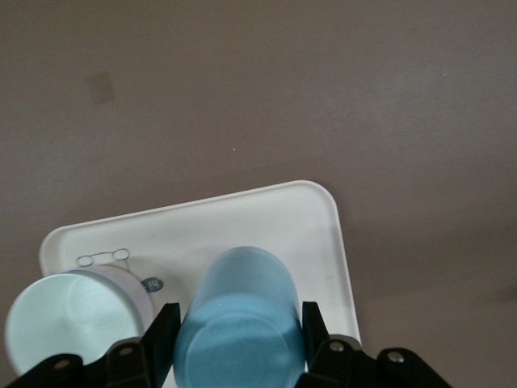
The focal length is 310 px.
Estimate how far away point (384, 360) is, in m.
0.103
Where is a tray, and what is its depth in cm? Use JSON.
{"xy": [166, 246], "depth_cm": 32.0}
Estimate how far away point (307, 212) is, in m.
0.307
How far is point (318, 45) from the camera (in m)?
0.292
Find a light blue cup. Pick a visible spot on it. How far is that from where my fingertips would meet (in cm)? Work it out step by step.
Where the fingertips would meet: at (241, 315), depth ≈ 16.4 cm
Light blue cup: at (239, 339), depth ≈ 12.8 cm
Ahead = object depth - fingertip depth = 12.8 - 16.4 = -3.6 cm
Right of the fingertips ≈ 0.1 cm
Down from the fingertips ≈ -0.4 cm
Distance = √(ahead² + right² + down²) = √((-3.6)² + 0.1² + (-0.4)²) = 3.6 cm
